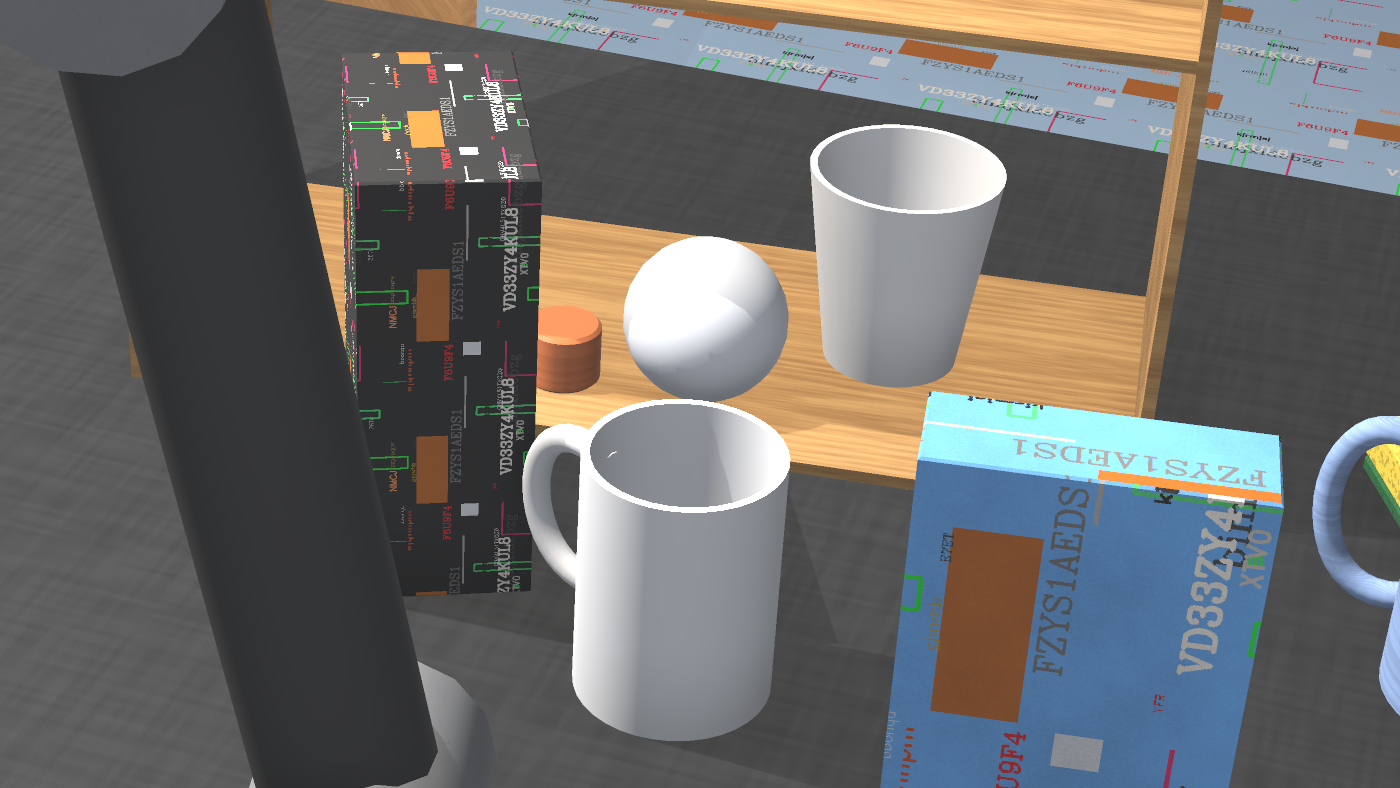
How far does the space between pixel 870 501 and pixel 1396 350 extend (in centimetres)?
27.4

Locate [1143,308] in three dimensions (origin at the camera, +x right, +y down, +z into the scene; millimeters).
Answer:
(194, -37, 1215)

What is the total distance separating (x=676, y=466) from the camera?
0.969 metres

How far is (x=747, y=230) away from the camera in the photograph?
1268mm

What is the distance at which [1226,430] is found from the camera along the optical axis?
2.622 feet

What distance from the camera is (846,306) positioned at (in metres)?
1.130

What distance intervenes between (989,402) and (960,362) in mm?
363

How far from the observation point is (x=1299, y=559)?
1063 mm

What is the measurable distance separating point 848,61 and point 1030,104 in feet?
0.807

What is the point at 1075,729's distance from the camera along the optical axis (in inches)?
32.17

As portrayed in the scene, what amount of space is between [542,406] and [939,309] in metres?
0.166

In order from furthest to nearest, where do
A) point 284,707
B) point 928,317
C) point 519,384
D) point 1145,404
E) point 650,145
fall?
point 650,145 → point 928,317 → point 1145,404 → point 519,384 → point 284,707

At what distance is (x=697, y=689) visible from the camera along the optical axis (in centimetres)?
93.7

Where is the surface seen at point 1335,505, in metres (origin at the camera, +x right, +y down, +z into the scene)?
(0.227, 0.040, 0.991)

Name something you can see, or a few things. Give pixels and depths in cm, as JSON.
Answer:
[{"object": "cylinder", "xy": [568, 349], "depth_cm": 111.5}, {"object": "mug", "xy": [669, 567], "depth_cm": 91.0}]

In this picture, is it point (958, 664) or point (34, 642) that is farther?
point (34, 642)

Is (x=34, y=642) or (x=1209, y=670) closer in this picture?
(x=1209, y=670)

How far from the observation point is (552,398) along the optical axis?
1124mm
